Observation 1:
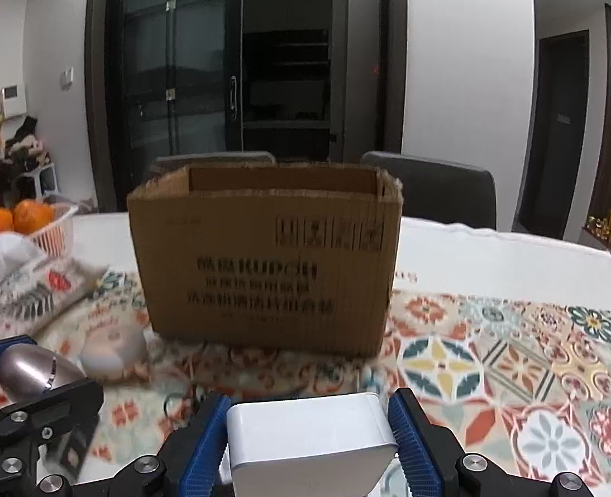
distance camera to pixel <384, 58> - 136.5 cm
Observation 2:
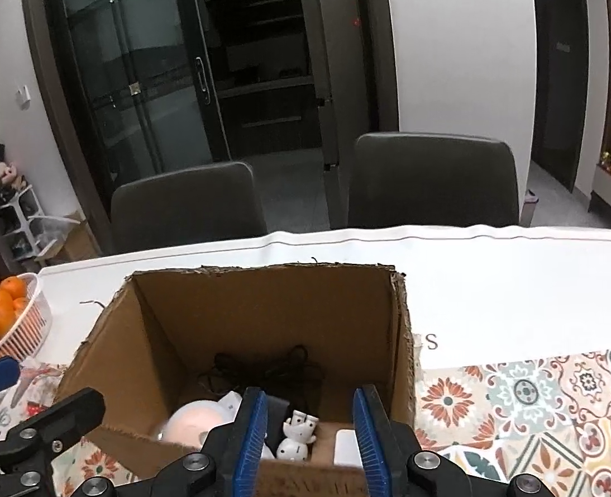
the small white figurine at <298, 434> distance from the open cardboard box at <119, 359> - 16.5 cm
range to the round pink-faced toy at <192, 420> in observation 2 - 23.4 cm
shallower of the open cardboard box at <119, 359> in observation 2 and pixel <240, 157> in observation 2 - the open cardboard box at <119, 359> in observation 2
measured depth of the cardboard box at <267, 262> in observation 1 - 27.1 cm
